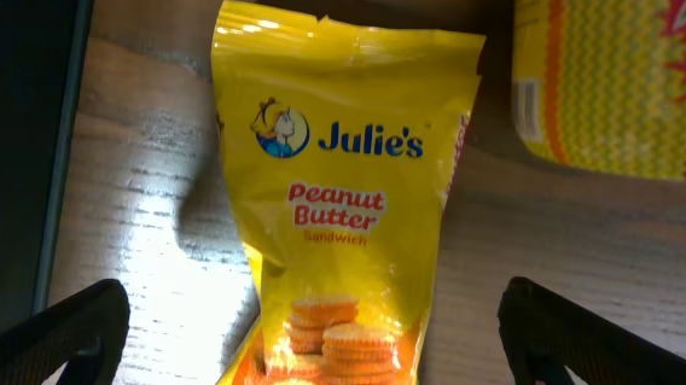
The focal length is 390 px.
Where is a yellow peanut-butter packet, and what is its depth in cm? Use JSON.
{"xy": [344, 97], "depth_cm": 8.8}
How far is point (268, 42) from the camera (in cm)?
8.8
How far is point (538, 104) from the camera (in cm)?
7.6
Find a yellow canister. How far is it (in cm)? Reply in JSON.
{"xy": [605, 59], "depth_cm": 6.3}
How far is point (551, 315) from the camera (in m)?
0.07
